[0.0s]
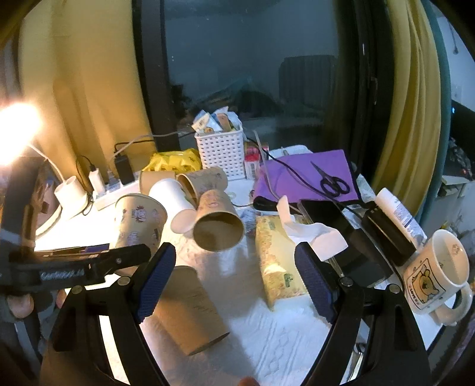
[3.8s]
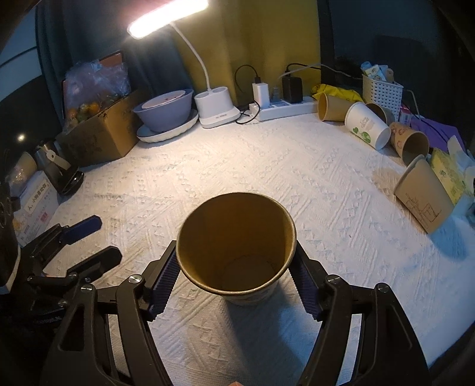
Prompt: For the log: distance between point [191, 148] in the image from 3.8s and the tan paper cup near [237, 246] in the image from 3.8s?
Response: 26.6 centimetres

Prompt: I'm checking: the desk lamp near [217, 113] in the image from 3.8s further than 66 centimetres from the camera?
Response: no

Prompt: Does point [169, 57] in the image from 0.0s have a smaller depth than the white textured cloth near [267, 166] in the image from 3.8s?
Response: no

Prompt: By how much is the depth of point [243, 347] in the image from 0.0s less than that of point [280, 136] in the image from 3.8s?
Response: 19.4 centimetres

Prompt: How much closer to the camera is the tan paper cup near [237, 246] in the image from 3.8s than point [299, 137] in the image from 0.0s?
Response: 57.9 centimetres

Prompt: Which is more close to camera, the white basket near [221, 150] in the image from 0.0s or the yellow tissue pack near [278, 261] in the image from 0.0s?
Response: the yellow tissue pack

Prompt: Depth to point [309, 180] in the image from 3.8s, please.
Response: 24.2 centimetres

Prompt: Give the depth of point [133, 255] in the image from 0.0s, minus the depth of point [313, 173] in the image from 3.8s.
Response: -11.4 centimetres

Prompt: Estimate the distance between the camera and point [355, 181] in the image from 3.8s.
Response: 22.3 centimetres

